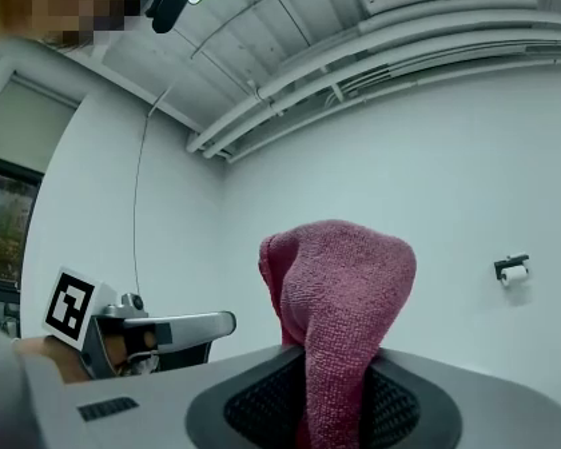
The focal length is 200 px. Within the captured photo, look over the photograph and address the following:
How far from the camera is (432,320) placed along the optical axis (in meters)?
0.802

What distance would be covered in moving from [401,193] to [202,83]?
195.4cm

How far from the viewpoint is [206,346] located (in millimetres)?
203

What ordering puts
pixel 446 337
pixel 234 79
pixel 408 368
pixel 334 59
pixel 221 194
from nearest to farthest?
pixel 408 368 < pixel 446 337 < pixel 334 59 < pixel 234 79 < pixel 221 194

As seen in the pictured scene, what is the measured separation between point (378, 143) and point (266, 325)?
160.4cm

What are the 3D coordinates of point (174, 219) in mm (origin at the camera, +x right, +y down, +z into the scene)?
(-943, -51, 1763)

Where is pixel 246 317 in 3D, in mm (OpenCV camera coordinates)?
(-310, 772, 1621)

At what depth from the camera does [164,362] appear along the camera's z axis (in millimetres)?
185

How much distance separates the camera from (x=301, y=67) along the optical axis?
1217 millimetres

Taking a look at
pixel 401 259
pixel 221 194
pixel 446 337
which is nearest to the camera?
pixel 401 259

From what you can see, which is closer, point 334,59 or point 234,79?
point 334,59

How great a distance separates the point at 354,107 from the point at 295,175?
2.510 ft

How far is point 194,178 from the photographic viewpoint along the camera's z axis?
203.4 cm

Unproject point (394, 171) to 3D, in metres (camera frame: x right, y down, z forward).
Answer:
(0.725, -0.361, 1.154)

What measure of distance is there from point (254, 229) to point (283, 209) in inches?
13.46

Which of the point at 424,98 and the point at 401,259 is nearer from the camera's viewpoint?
the point at 401,259

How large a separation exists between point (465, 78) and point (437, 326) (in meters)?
1.808

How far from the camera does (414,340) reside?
0.828 metres

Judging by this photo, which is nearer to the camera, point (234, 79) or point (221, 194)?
point (234, 79)

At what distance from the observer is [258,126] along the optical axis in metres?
2.238

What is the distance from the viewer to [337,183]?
55.23 inches

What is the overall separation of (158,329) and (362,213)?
125.3cm

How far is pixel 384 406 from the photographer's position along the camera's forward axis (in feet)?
0.170
